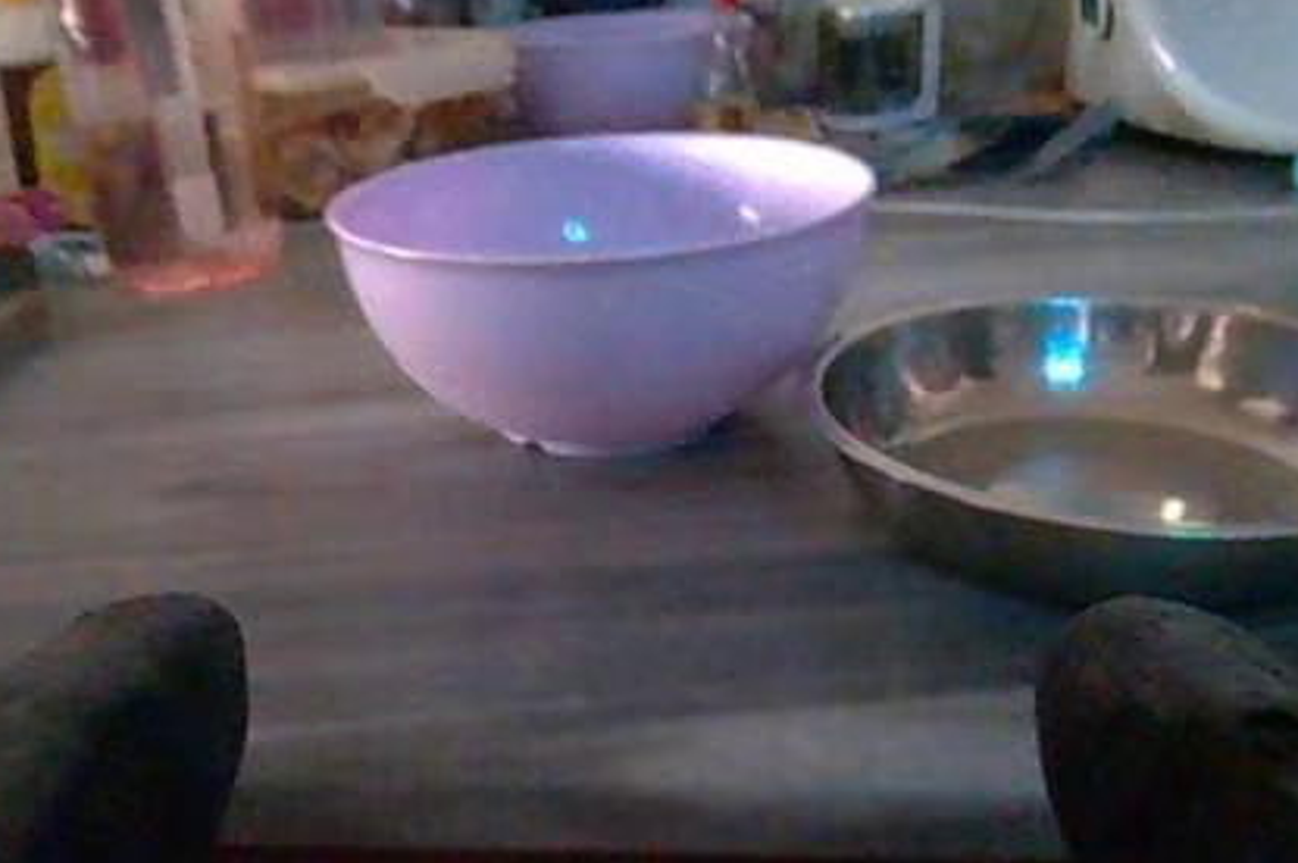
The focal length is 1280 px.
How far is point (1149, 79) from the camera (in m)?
0.54
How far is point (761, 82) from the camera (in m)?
0.71
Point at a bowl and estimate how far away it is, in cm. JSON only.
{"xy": [592, 295], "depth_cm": 27.4}
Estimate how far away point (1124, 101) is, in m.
0.57
